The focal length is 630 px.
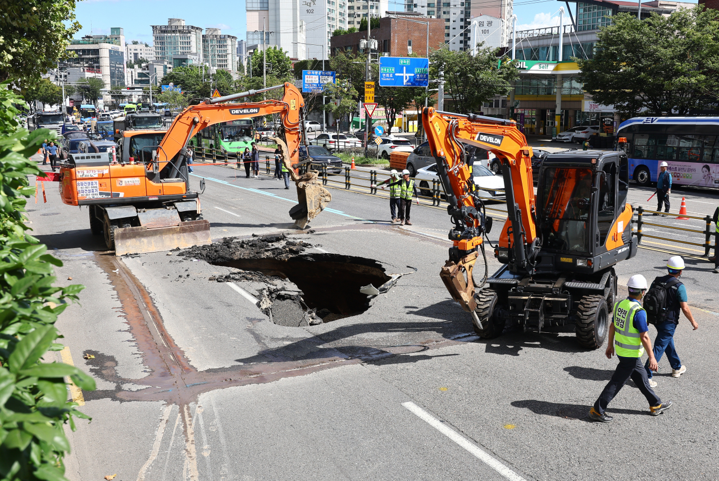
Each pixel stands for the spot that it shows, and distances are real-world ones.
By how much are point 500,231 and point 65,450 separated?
17.7 m

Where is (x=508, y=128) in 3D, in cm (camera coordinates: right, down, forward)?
(229, -172, 965)

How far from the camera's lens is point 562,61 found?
67000 millimetres

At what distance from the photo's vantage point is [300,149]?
80.2 ft

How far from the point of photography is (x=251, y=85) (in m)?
77.5

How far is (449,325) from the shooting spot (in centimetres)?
1077

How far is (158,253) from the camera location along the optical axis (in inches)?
649

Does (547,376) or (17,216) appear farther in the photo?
(547,376)

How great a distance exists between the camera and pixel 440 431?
23.0 ft

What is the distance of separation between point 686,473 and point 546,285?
4.01m

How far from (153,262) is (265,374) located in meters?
7.83

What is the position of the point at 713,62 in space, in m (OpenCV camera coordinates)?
(18.78, -9.49, 33.41)

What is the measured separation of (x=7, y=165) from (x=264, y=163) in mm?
34183

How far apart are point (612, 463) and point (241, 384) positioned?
4.65m

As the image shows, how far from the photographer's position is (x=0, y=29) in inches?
581

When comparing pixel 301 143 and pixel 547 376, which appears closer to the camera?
pixel 547 376

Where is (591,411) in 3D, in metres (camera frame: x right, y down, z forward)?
(2.67, 1.97, 7.24)

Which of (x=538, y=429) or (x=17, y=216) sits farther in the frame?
(x=538, y=429)

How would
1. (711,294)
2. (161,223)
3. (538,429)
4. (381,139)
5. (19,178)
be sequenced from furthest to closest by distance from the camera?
(381,139) → (161,223) → (711,294) → (538,429) → (19,178)

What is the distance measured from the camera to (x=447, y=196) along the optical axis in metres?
9.55

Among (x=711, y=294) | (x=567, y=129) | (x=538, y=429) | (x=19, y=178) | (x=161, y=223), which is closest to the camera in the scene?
(x=19, y=178)

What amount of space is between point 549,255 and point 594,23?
69168 millimetres

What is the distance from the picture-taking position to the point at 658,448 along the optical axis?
6582 mm
